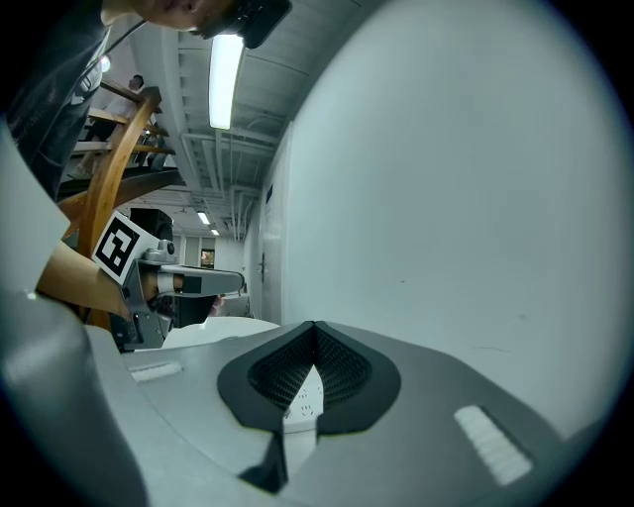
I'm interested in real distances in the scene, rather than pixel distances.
Report the point-to-point distance between the point at column 259, row 210 and the point at column 390, row 126.
2054 mm.
Report the point-to-point distance between the point at column 430, row 209 and the point at column 328, row 191.
342 mm.
Report the point-to-point distance between the point at column 308, row 129 and the point at column 238, row 195.
2089 mm.
The point at column 430, row 209 is it farther from camera than the point at column 238, row 195?
No.
What's the distance to the point at column 308, row 129 from the camera position?
670 mm.
The point at column 395, row 265 or the point at column 328, row 191, farther from camera?
The point at column 328, row 191.
Is it the case that the point at column 259, row 210 is closer to the camera than the point at column 390, row 126?
No.
